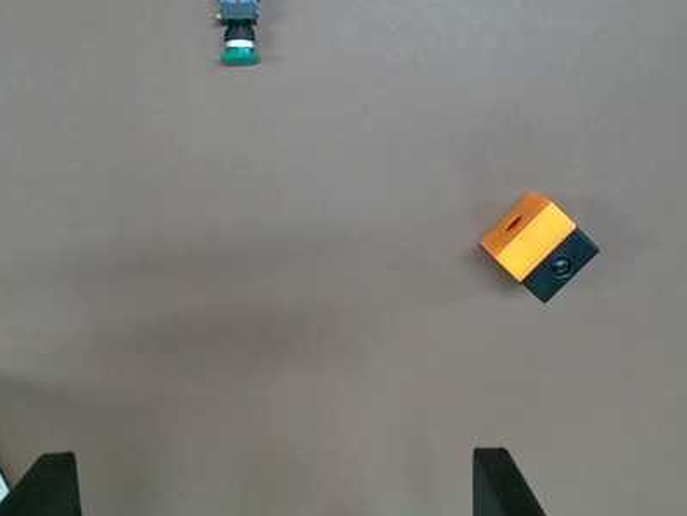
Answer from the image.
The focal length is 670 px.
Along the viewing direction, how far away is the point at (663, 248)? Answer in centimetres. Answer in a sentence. From the lens, the point at (663, 248) is about 68.7 centimetres away.
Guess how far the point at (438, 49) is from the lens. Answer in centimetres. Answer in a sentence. Along the camera's viewing axis, the point at (438, 49) is 64.4 centimetres out.
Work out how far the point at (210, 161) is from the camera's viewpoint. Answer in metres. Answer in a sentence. The point at (210, 161) appears at a camera distance of 0.669 metres.
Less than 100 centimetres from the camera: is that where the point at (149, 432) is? Yes.
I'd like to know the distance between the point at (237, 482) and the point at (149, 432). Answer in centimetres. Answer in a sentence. From the point at (237, 482) to the point at (149, 432) it is 11.2 centimetres.
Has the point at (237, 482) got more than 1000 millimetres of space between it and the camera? No.
